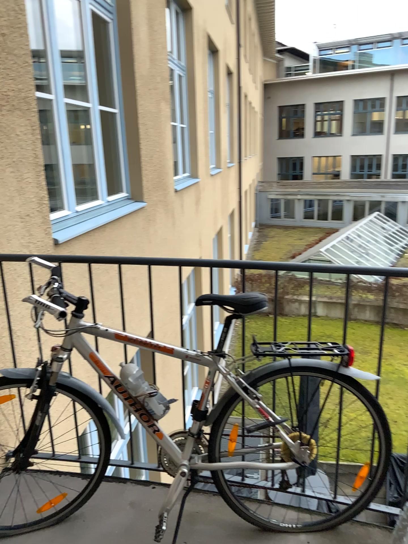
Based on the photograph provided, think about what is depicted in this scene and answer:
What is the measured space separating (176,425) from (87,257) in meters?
0.74

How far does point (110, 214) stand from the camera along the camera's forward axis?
143 inches

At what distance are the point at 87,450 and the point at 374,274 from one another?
1.41 meters

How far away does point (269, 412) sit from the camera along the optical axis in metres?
1.76

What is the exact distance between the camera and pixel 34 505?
1.88 metres

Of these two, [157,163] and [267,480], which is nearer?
[267,480]

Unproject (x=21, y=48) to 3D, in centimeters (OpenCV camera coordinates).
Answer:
(-88, -105, 219)

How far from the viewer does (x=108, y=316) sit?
141 inches

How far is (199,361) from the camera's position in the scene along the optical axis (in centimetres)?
164

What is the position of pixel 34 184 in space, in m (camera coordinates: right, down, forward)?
(-0.88, -0.42, 2.36)

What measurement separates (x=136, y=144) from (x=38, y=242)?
2338 mm

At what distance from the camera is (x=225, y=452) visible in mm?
1814

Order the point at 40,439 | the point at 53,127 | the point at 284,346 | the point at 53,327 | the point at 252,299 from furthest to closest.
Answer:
the point at 53,127 > the point at 53,327 > the point at 40,439 > the point at 284,346 > the point at 252,299

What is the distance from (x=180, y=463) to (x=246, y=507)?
354 millimetres

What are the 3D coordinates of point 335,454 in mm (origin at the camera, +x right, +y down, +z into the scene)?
(504, 717, 1717)

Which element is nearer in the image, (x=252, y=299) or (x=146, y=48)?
(x=252, y=299)

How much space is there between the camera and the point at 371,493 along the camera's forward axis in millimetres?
1715

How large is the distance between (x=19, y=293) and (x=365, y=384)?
5.32 feet

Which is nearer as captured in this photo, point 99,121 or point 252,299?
point 252,299

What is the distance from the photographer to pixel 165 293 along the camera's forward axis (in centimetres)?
183

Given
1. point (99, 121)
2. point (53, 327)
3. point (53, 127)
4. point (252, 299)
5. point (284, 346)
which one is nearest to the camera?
point (252, 299)

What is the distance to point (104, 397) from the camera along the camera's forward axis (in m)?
1.73

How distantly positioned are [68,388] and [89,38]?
3.18 metres
